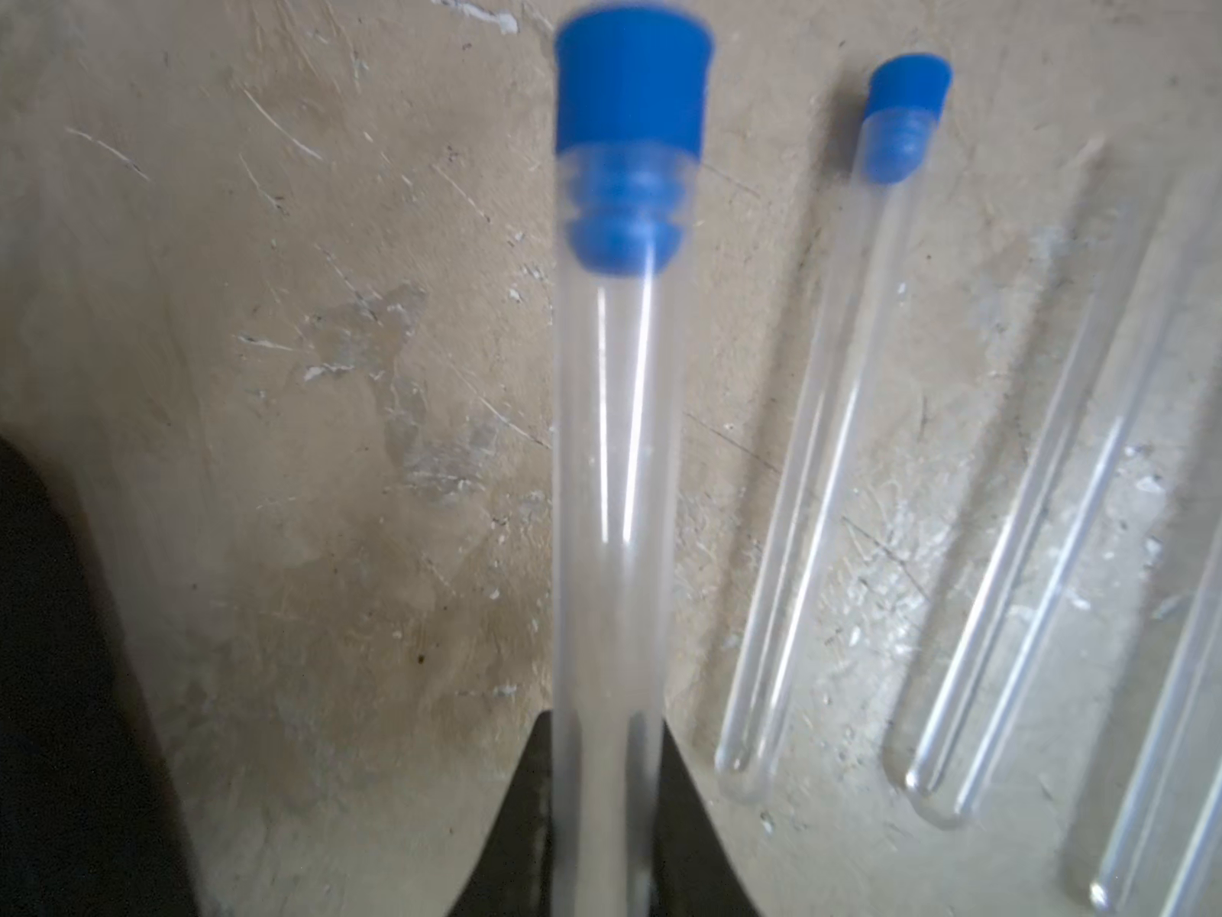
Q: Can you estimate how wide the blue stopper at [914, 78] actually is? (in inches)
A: Roughly 0.6 in
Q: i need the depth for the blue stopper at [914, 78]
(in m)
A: Roughly 0.110 m
